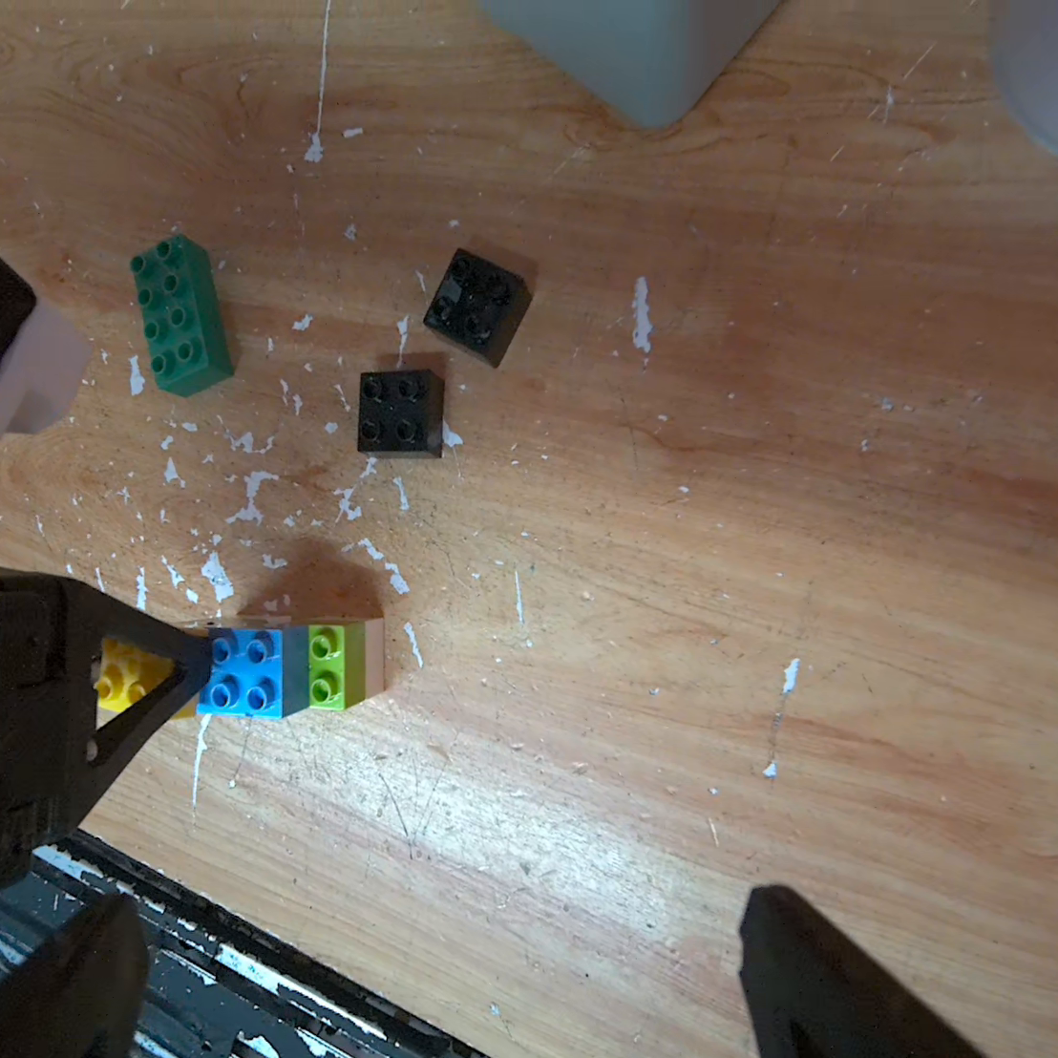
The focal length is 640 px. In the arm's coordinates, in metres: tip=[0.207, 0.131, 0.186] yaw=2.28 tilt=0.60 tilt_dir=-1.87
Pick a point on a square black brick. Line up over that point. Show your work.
Square black brick: at (399, 395)
Going straight down, the gripper lands at: (590, 709)
Offset right in the image ≈ -0.076 m
Offset up in the image ≈ 0.119 m
Image right, in the arm's axes = (cos(yaw), sin(yaw)) = (cos(2.28), sin(2.28)) = (-0.651, 0.759)
Image up, in the arm's axes = (-sin(yaw), cos(yaw)) = (-0.759, -0.651)
Move = offset right × image right + offset up × image up = -0.076 × (-0.651, 0.759) + 0.119 × (-0.759, -0.651) = (-0.041, -0.135) m
Goal = tip + move = (0.207, 0.131) + (-0.041, -0.135) = (0.166, -0.004) m
Distance to move = √((-0.041)² + (-0.135)²) = 0.141 m
Lined up already (within 0.02 m)? 0.141 ≥ 0.02, so no
